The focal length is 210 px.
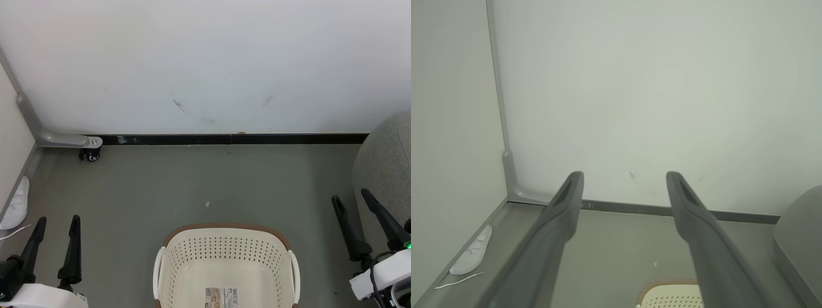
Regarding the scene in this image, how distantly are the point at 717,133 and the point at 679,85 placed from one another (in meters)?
0.21

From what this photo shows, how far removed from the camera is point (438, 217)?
0.47 meters

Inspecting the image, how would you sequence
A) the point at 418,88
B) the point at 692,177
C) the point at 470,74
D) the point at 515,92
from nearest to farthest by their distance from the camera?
the point at 418,88, the point at 470,74, the point at 515,92, the point at 692,177

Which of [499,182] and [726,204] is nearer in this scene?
[499,182]

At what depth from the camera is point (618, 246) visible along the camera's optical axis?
2.295 feet

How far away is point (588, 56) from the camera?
601mm

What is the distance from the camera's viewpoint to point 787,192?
770mm

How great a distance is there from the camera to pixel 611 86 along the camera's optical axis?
63.4 centimetres

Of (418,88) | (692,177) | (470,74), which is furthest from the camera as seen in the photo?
(692,177)

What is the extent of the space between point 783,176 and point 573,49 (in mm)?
855

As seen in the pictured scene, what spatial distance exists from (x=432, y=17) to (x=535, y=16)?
0.24m

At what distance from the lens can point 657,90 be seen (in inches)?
24.81

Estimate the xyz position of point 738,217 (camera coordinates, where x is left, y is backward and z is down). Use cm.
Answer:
(-50.0, -83.2, 26.4)

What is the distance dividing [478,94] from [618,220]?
0.61 metres

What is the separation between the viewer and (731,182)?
76.2 cm

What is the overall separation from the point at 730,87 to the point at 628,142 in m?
0.36

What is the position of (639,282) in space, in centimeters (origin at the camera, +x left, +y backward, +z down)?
(-6.4, -59.4, 36.5)

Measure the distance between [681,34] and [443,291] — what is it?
3.021ft

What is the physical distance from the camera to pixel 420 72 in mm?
392

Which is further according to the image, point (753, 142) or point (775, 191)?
point (775, 191)

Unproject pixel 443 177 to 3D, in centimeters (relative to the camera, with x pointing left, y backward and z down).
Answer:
(38.7, -47.7, 5.2)

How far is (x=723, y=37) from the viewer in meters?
0.55

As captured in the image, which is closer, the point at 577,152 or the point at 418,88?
the point at 418,88
